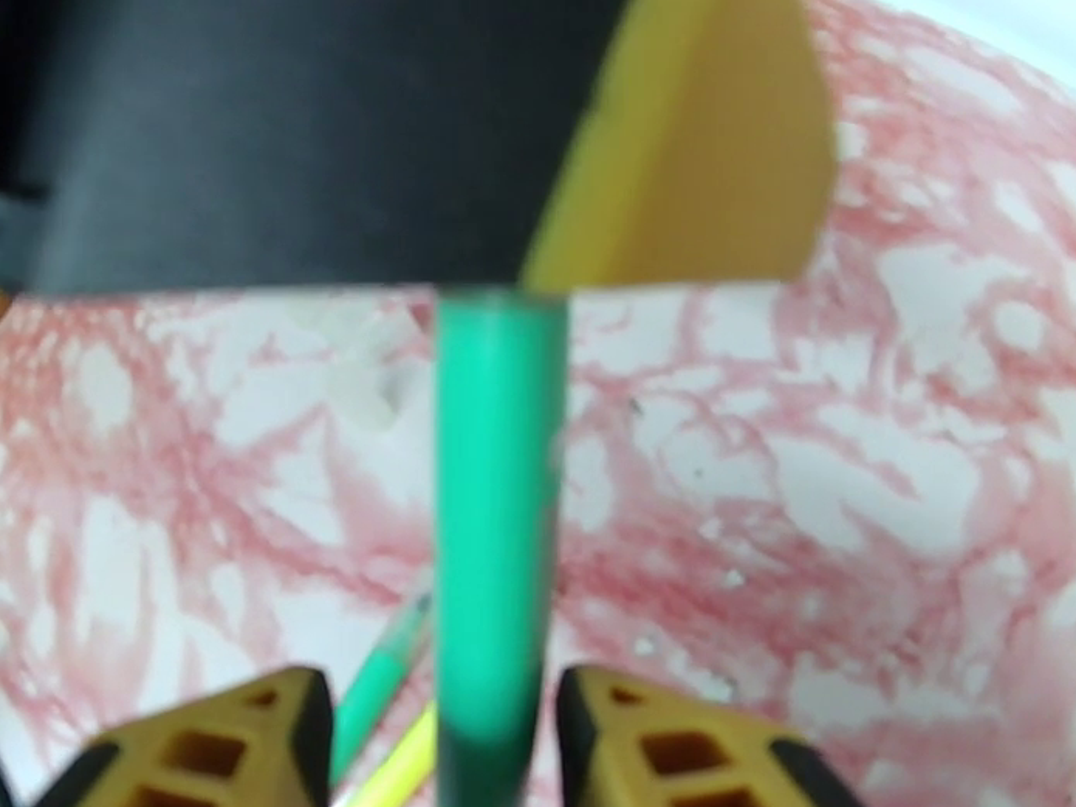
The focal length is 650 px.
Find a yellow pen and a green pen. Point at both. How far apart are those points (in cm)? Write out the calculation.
Yellow pen: pixel (376, 803), depth ≈ 17.9 cm
Green pen: pixel (502, 361), depth ≈ 6.8 cm
Gap in the image plane ≈ 14.4 cm
Depth gap = 17.9 - 6.8 = 11.1 cm
Distance = √(gap in the image plane² + depth gap²) = √(14.4² + 11.1²) = 18.2 cm
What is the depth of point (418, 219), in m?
0.03
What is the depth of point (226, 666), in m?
0.24
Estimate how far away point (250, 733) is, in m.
0.07
